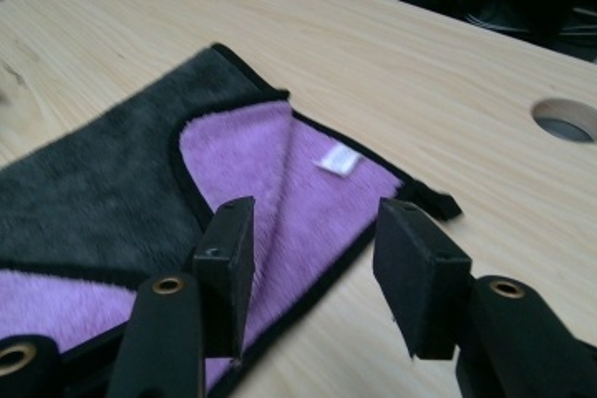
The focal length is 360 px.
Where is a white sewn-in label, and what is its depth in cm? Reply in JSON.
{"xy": [340, 161], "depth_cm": 22.5}
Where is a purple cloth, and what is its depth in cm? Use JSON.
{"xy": [252, 150], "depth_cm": 23.2}
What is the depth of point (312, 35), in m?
0.340
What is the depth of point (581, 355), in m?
0.052
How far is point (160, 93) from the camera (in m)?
0.262
